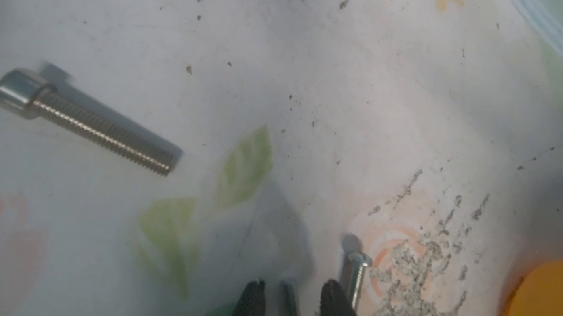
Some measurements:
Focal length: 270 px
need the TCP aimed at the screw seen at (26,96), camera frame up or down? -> up
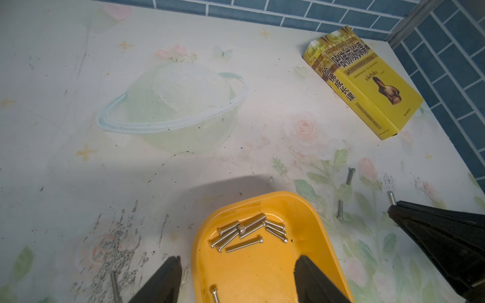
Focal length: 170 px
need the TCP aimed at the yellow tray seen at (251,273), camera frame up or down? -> down
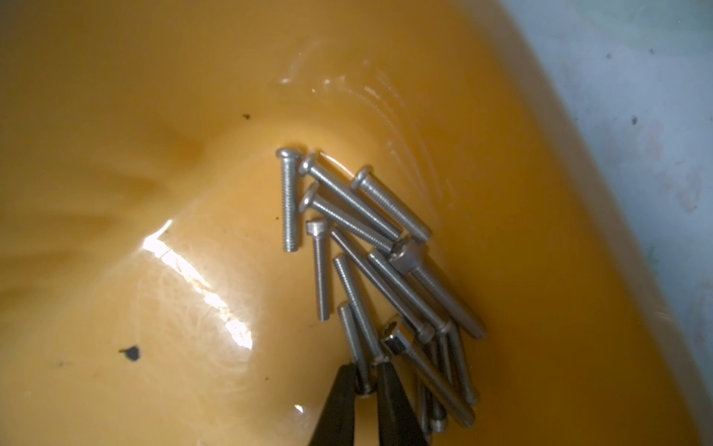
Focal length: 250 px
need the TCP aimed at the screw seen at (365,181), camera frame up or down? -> up
